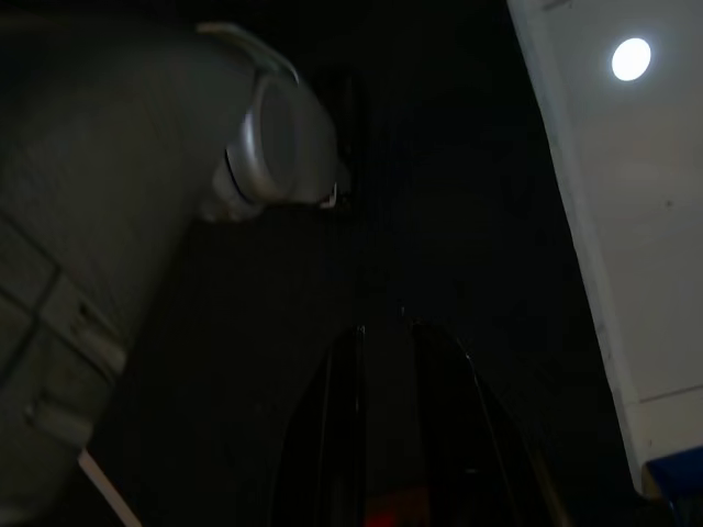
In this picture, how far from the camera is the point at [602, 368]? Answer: approx. 61 cm
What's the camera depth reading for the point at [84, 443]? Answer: approx. 11 cm
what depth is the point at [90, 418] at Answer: approx. 11 cm
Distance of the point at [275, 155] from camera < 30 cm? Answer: yes
